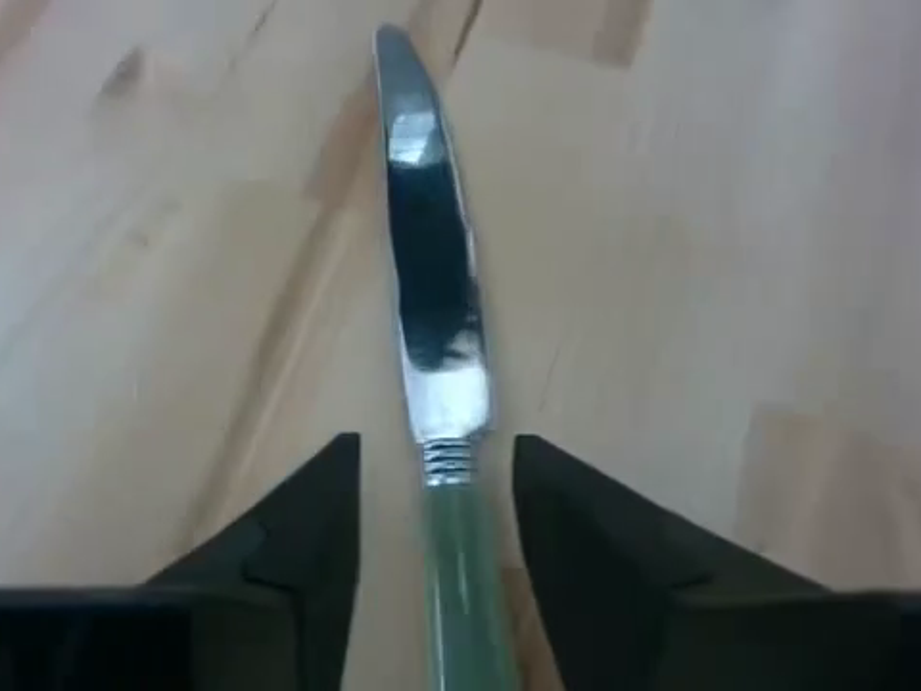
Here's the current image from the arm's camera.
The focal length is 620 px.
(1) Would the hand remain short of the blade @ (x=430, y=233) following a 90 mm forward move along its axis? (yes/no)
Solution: no
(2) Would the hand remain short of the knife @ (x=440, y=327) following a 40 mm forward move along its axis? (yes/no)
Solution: no
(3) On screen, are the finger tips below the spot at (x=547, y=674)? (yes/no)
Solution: No.
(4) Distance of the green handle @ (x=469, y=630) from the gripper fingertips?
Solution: 1.3 in away.
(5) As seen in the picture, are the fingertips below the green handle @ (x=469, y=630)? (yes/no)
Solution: No.
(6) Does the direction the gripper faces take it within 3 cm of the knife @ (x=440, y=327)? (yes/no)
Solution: yes
